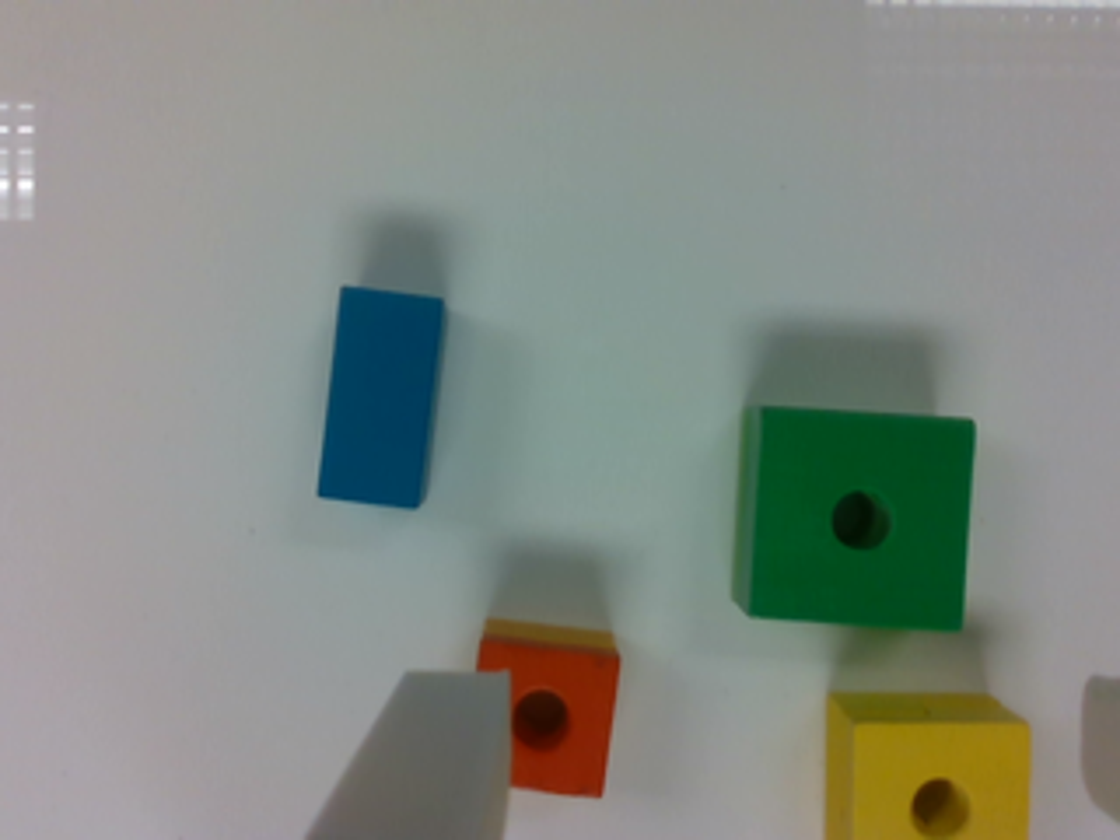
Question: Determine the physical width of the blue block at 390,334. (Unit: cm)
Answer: 3 cm

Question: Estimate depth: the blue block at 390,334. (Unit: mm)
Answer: 295 mm

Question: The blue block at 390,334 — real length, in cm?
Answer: 6 cm

